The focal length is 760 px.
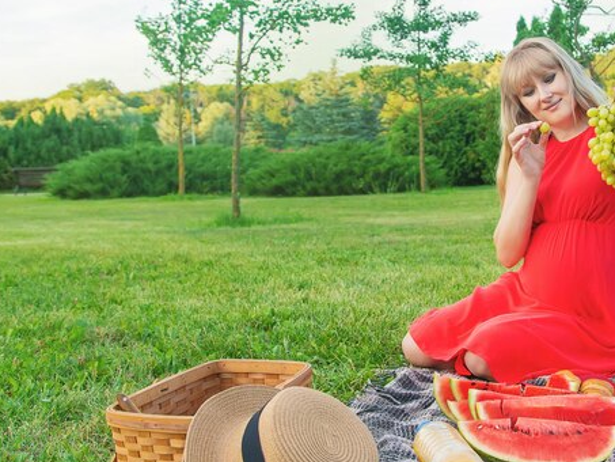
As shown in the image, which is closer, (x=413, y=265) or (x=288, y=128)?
(x=413, y=265)

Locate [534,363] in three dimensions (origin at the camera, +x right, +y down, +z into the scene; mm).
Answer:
(854, 500, 2916)

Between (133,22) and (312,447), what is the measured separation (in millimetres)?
16657

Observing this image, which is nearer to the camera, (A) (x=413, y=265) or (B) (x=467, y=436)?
(B) (x=467, y=436)

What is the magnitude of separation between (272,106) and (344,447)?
39.1 meters

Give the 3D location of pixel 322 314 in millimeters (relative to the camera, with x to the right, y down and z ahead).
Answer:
(83, 471, 4291)

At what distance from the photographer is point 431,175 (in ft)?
68.0

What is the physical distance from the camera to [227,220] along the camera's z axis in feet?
38.4

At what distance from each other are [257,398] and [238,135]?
9.69m

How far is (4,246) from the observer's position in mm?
9081

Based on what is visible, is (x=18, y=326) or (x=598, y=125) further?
(x=18, y=326)

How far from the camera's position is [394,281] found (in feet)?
17.9

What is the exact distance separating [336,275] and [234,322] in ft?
6.21

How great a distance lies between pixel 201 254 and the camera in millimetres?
7526

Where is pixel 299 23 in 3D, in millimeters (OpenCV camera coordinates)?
(-118, -2943, 10769)

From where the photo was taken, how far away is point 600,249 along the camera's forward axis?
3043 mm

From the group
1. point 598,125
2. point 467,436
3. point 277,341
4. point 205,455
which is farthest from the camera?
point 277,341

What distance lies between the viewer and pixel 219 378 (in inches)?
98.4

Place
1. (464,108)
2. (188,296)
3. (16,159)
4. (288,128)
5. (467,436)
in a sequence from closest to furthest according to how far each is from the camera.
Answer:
1. (467,436)
2. (188,296)
3. (464,108)
4. (16,159)
5. (288,128)

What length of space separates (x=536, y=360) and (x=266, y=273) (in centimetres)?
337

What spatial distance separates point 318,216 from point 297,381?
1068 centimetres

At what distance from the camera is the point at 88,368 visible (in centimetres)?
333

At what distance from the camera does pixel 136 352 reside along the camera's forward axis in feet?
11.8
